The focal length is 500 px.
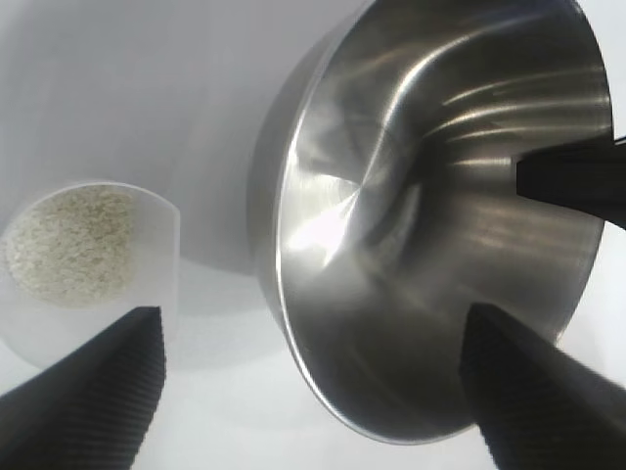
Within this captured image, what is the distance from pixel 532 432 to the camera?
9.1 centimetres

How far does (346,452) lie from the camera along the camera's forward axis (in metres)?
0.377

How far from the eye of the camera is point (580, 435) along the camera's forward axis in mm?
75

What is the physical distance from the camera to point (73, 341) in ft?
0.866

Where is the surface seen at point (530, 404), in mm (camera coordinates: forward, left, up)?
(92, -38, -33)

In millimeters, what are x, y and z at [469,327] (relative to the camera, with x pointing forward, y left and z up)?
(120, -35, -25)

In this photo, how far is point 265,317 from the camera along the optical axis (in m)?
0.325

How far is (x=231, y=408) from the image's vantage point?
12.71 inches

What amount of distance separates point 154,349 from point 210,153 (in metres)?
0.187

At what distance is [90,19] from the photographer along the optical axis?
247mm

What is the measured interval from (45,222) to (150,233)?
0.050 m

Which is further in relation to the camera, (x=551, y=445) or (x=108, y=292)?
(x=108, y=292)

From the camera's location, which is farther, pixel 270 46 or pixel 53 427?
pixel 270 46

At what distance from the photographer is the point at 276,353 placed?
1.095ft

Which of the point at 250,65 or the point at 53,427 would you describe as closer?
the point at 53,427

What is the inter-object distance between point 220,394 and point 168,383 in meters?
0.035

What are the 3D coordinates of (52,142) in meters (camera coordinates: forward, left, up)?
(0.246, 0.129, 0.038)

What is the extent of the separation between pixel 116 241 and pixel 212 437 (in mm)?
141

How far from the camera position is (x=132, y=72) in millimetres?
261

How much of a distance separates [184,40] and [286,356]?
205mm

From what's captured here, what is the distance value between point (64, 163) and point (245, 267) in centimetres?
11.6
